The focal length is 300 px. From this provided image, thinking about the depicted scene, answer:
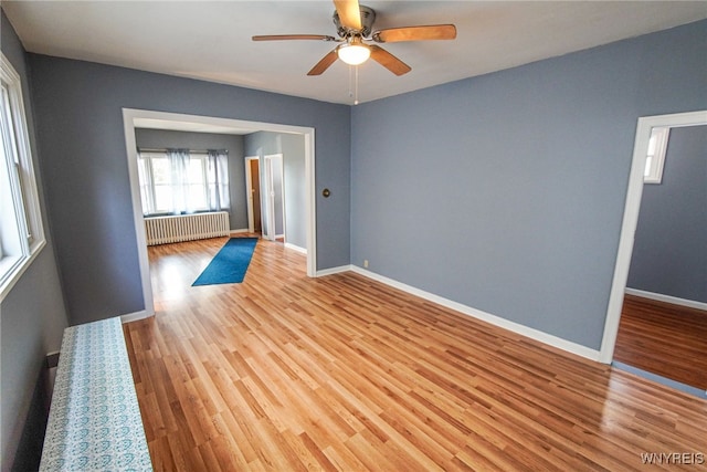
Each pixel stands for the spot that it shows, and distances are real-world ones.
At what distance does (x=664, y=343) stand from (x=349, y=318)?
124 inches

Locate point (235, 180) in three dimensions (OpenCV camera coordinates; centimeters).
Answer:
(-318, -149, 821)

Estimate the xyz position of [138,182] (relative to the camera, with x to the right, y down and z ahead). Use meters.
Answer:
(-2.30, -0.57, 3.25)

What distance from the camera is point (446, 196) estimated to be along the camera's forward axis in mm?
3662

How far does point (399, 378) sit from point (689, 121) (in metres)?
2.81

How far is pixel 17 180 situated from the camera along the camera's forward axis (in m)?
1.95

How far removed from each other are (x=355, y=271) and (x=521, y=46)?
3683 millimetres

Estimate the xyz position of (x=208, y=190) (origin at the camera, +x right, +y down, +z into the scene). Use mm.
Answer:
(-3712, -1157, 7762)

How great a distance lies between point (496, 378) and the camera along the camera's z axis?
2.45 meters

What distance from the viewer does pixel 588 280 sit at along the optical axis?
268cm

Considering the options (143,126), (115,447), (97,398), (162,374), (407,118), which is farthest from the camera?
(143,126)

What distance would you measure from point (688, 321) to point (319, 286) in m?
4.45

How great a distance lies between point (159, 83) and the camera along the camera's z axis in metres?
3.21

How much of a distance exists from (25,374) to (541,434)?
10.0 feet

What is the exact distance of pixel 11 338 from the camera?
153 cm

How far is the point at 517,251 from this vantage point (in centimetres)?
310

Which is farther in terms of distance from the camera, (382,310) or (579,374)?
(382,310)

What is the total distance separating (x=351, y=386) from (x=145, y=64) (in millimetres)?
3510

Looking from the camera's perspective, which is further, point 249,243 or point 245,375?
point 249,243

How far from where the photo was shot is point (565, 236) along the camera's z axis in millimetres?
2768

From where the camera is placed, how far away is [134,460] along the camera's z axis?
1250 mm

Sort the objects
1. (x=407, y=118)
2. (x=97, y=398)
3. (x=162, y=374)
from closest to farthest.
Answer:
(x=97, y=398), (x=162, y=374), (x=407, y=118)

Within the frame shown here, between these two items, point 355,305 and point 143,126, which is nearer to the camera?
point 355,305
